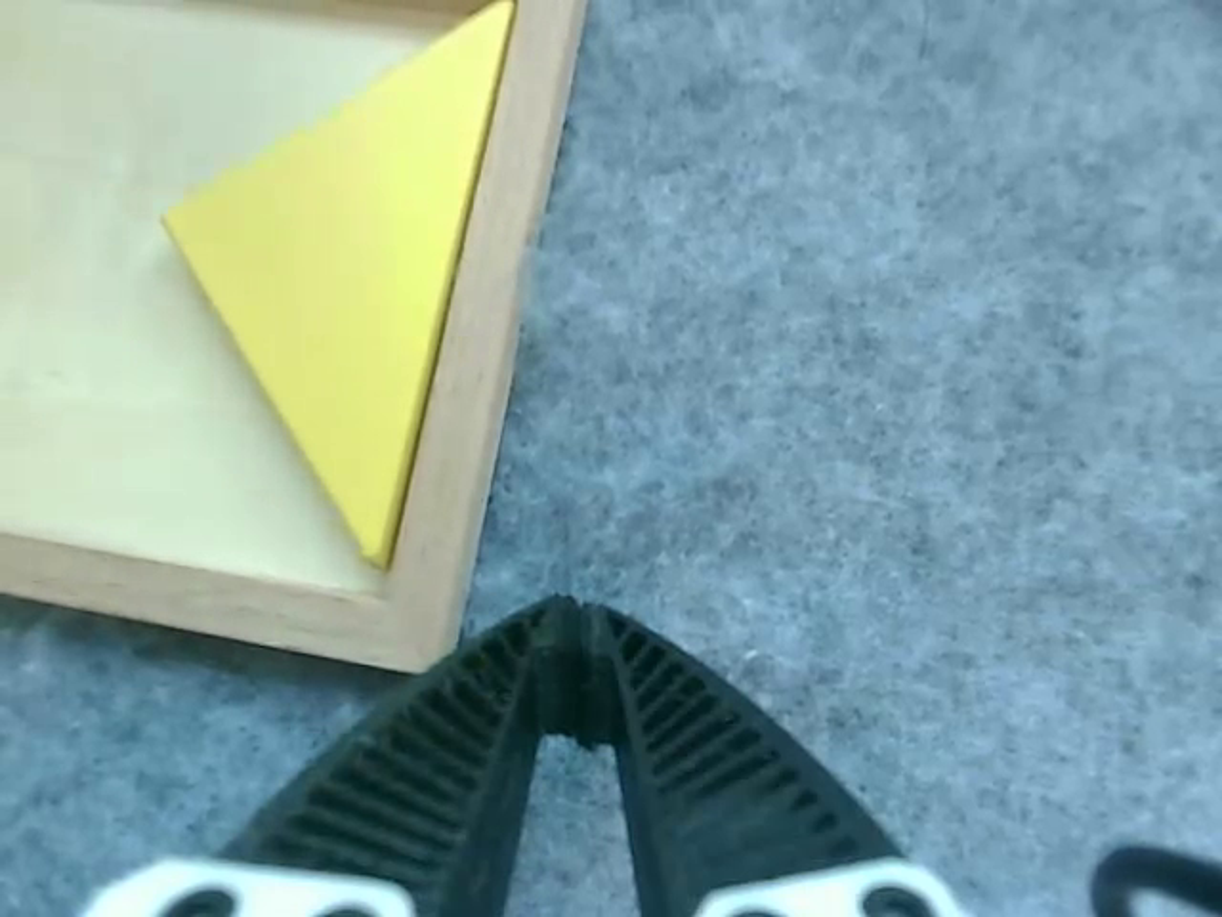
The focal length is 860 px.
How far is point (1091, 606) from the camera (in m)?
0.133
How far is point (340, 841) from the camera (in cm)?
8.1
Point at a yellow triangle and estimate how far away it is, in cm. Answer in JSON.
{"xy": [319, 247], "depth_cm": 13.6}
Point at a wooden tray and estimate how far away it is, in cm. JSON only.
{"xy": [163, 501], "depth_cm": 14.0}
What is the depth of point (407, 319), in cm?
13.4
